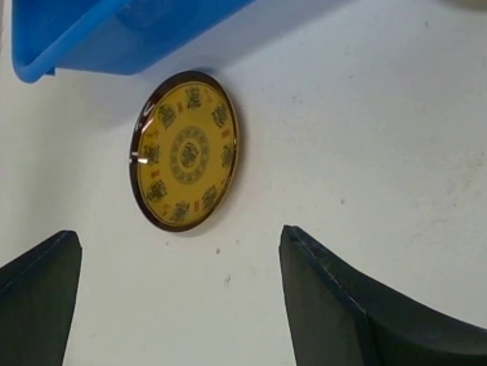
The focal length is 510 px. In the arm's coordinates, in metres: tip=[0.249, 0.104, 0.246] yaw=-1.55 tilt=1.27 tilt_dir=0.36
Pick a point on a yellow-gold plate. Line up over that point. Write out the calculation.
Yellow-gold plate: pixel (184, 142)
Spot straight below the gripper: (472, 266)
Gap right in the image ≈ -0.239 m
Gap up in the image ≈ 0.132 m
Image right, in the arm's axes = (cos(yaw), sin(yaw)) = (cos(-1.55), sin(-1.55)) = (0.021, -1.000)
Image up, in the arm's axes = (-sin(yaw), cos(yaw)) = (1.000, 0.021)
Move = gap right · image right + gap up · image up = -0.239 · (0.021, -1.000) + 0.132 · (1.000, 0.021) = (0.127, 0.242) m
Goal = tip + move = (0.249, 0.104) + (0.127, 0.242) = (0.376, 0.346) m
Distance to move = √(0.127² + 0.242²) = 0.273 m
Lined up before the move (within 0.02 m)? 0.273 ≥ 0.02, so no
